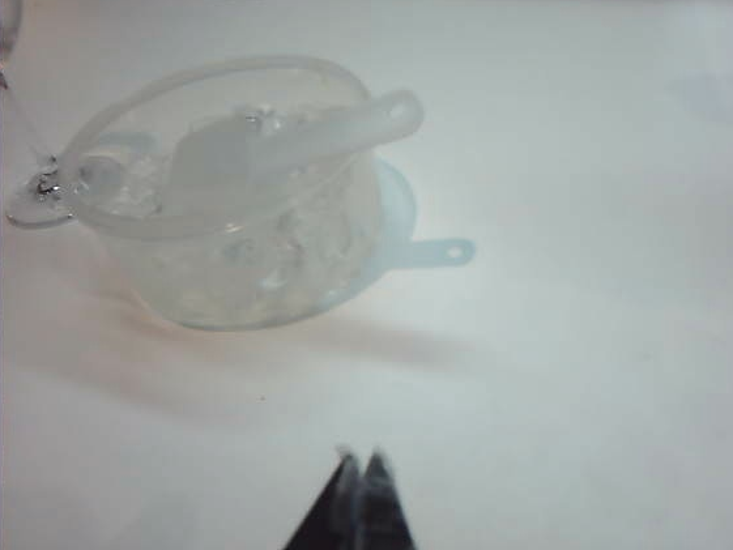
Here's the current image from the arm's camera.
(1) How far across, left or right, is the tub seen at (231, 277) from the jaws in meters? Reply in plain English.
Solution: 0.082 m left to line up with the tub seen at (231, 277).
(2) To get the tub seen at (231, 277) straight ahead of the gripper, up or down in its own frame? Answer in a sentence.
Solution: In the gripper's frame, the vertical direction toward the tub seen at (231, 277) is down.
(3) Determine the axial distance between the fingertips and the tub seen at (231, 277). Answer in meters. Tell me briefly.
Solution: 0.162 m from the fingertips.
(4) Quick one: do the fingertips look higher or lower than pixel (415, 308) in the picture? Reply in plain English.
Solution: In the picture, the fingertips appear lower than pixel (415, 308).
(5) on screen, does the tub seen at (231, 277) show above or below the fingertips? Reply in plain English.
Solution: In the camera image, the tub seen at (231, 277) is above the fingertips.
